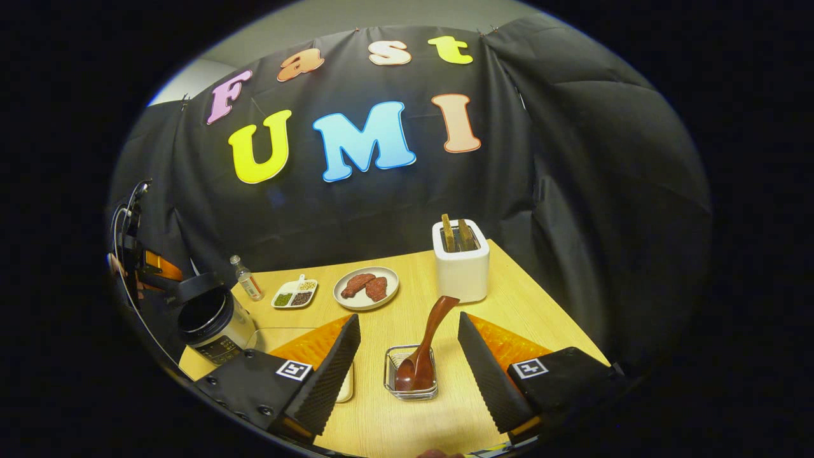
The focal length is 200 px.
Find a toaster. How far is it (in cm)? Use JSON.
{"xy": [461, 267], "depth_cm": 42.4}
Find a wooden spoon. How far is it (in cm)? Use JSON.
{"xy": [423, 350], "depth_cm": 25.3}
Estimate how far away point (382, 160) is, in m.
0.722
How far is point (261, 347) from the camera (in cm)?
36.5
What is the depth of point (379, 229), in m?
0.812
